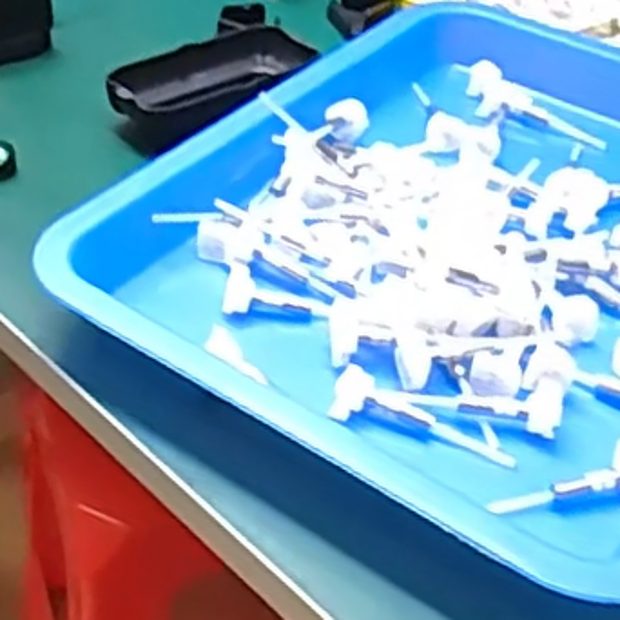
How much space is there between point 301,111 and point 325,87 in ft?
0.09

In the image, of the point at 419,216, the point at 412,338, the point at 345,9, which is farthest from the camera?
the point at 345,9

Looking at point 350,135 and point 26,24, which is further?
point 26,24

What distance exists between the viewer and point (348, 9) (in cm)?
63.6

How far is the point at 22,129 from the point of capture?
523 mm

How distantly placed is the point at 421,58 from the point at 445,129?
0.07m

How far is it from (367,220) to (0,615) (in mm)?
882

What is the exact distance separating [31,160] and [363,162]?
0.17 m

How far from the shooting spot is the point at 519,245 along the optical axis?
432 millimetres

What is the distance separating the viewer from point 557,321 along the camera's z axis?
40.9 cm

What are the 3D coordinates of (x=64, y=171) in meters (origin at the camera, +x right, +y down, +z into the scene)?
(-0.122, -0.069, 0.507)

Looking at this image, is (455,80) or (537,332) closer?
(537,332)

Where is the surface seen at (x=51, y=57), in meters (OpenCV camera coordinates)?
(-0.150, -0.147, 0.595)

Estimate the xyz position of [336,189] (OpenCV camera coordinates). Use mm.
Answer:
(11, -53, 457)

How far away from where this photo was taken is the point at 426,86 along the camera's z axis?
1.886 ft

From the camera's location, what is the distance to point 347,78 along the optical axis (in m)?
0.54

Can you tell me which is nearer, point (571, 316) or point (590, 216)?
point (571, 316)

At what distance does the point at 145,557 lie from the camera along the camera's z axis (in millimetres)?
691

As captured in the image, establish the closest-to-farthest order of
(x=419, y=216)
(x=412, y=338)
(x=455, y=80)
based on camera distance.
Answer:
(x=412, y=338) → (x=419, y=216) → (x=455, y=80)

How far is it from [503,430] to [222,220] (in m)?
0.15

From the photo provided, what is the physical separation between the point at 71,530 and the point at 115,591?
0.171 ft

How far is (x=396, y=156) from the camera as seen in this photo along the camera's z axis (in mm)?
481

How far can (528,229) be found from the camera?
0.46m
